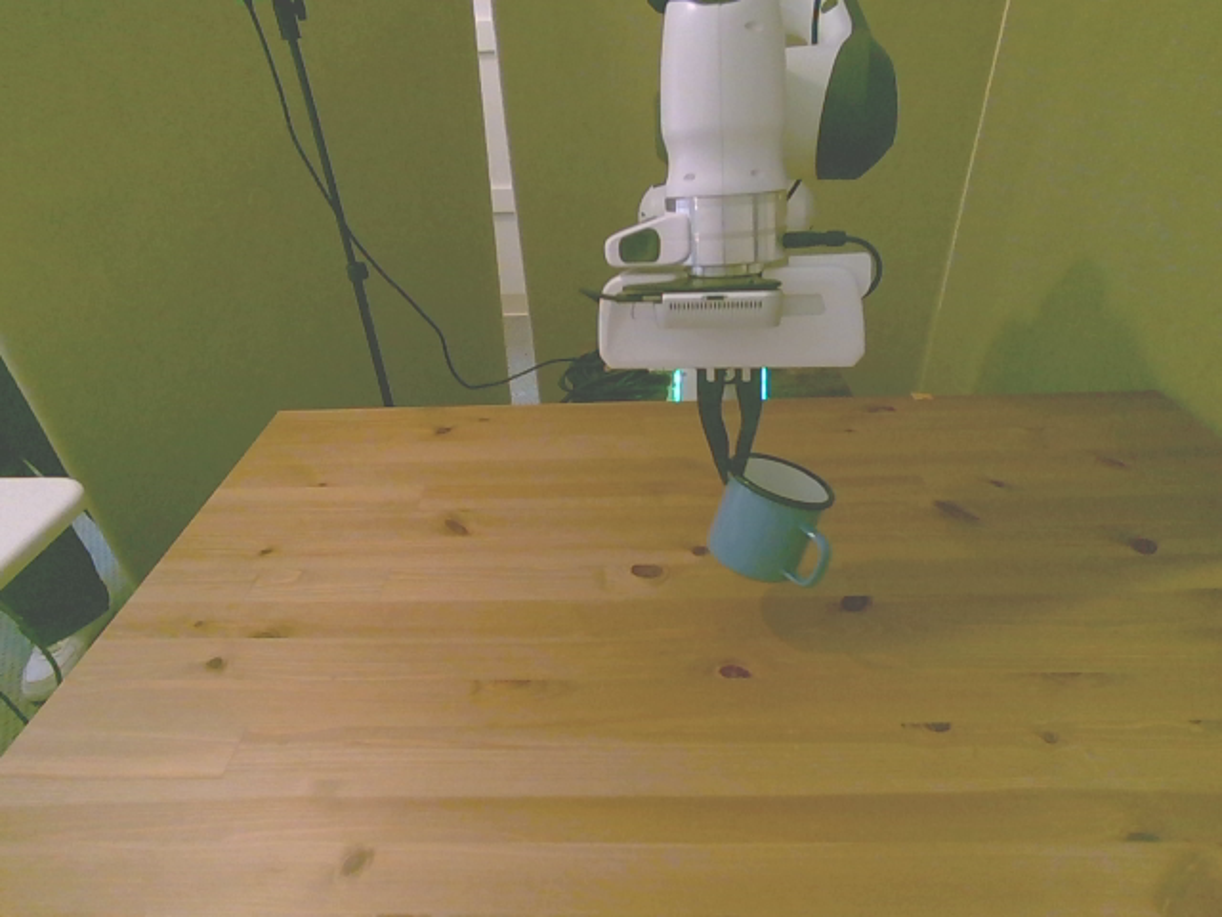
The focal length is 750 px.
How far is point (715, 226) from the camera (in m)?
0.511
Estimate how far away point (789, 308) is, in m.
0.546
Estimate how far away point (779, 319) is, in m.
0.548
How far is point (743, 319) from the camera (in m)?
0.555
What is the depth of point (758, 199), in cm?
50.6
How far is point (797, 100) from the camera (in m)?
0.548
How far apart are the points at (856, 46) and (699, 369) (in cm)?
25.8
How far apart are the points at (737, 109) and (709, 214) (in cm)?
6.6
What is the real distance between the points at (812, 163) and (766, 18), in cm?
12.3
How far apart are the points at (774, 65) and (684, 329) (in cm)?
18.3
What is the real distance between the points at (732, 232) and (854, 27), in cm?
22.3
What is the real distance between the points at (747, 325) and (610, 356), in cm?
10.9
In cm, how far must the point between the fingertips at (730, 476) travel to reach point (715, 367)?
9.6
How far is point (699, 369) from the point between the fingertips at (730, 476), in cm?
9.6
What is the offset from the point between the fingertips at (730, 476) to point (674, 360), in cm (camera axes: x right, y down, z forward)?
-4.9, -9.1, -4.2
